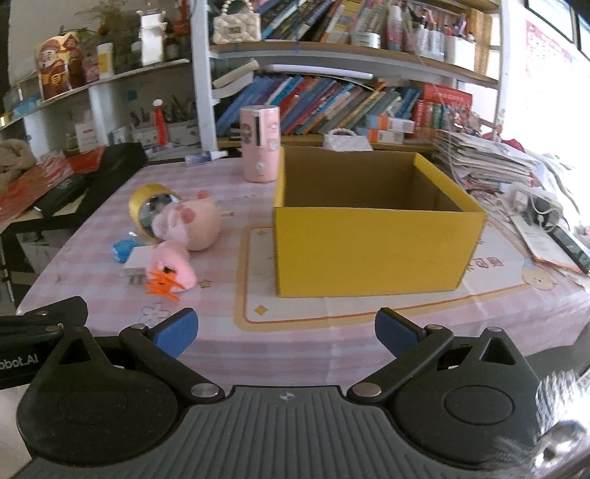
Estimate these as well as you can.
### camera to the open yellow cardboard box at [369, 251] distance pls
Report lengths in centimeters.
Around 27.6 centimeters

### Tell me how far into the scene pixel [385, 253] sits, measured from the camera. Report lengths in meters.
Around 0.277 meters

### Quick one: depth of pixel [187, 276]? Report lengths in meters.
Around 0.312 meters

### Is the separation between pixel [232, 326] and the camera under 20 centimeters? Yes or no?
No

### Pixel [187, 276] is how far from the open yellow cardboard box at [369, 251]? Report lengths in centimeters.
Around 20.8 centimeters

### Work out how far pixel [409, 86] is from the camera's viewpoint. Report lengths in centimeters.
Around 76.0 centimeters

